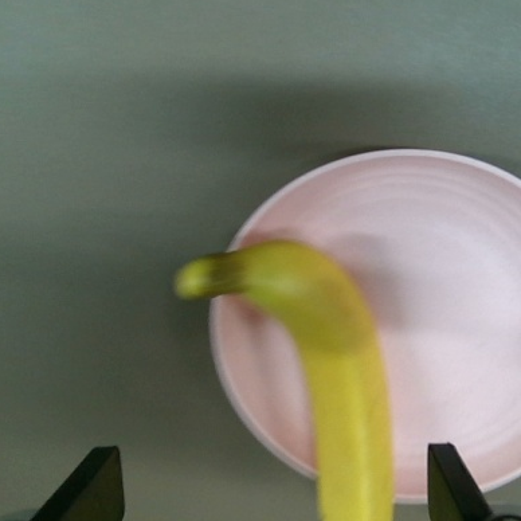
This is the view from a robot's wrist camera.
Query: Which way to the banana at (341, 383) from the tool tip, left or right?
(a) left (b) right
Result: b
Query: Which way to the plate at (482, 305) from the tool tip, left or right?
(a) right (b) left
Result: a
Query: What's the remaining forward stroke to the banana?
(a) 96 mm (b) 68 mm (c) 136 mm
Result: a
Query: What's the approach distance from the fingertips to the plate?
(a) 54 mm (b) 115 mm (c) 25 mm (d) 12 mm
Result: b
Query: How far should the fingers shift up or down, in the wrist frame, to be in line with the plate?
(a) down 25 mm (b) up 25 mm
Result: b
